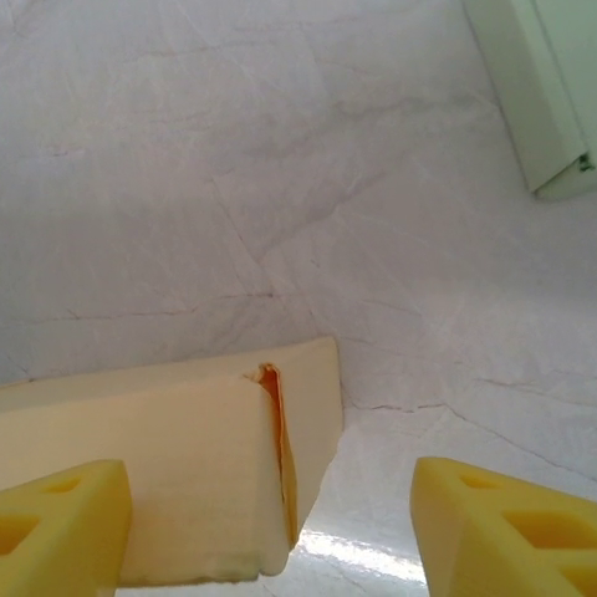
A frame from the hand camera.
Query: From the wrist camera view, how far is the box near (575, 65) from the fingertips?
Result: Approximately 15.0cm.
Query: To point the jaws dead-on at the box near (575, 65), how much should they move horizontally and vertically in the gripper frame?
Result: Right 9.2cm and up 7.2cm.
